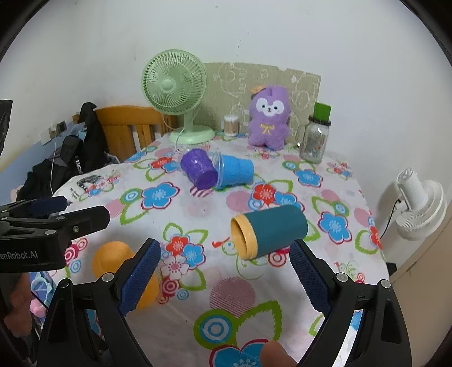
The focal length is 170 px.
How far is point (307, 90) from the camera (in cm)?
47.9
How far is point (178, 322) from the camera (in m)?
0.164
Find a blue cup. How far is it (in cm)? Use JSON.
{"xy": [234, 171], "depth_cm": 34.8}
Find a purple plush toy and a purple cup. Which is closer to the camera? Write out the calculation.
Purple plush toy: pixel (269, 107), depth ≈ 49.7 cm
Purple cup: pixel (197, 165), depth ≈ 34.6 cm
Compare the depths: 34.6 < 49.7
Closer: purple cup
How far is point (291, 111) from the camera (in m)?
0.547
